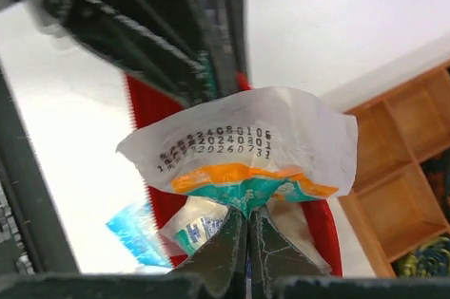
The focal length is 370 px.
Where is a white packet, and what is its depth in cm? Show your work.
Pixel: (241, 150)
Endpoints: (142, 174), (357, 130)
Size in the image = √((357 - 142)² + (174 - 130)²) = 219 px
Actual size ≈ 7.9 cm
Distance from the camera = focal length × actual size / size in the image = 370 × 7.9 / 219 = 13.3 cm
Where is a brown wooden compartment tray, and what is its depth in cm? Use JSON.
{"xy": [417, 120], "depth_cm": 47.1}
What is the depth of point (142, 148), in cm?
13.1
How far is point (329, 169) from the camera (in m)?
0.127
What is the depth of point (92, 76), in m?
0.427
